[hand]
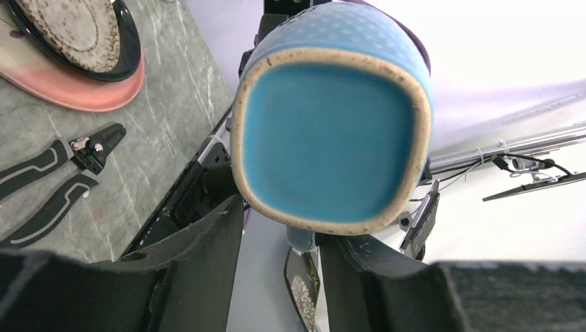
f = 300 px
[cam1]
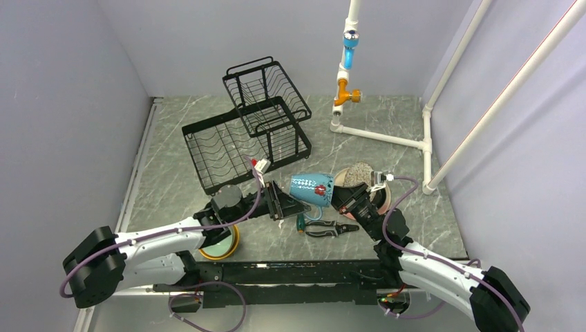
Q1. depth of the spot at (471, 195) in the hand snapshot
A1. 92.7 cm from the camera.

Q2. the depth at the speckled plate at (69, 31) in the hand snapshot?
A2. Looks like 29.6 cm.

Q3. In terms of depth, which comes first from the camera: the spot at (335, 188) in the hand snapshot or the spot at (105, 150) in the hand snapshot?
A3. That would be the spot at (335, 188) in the hand snapshot.

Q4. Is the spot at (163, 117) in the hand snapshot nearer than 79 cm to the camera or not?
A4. Yes

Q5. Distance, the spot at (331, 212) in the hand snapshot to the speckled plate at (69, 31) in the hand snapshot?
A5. Around 34.6 cm.

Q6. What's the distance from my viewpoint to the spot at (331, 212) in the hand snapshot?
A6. Depth: 9.3 cm.

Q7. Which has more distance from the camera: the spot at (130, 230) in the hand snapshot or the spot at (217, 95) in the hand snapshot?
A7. The spot at (217, 95) in the hand snapshot is deeper.

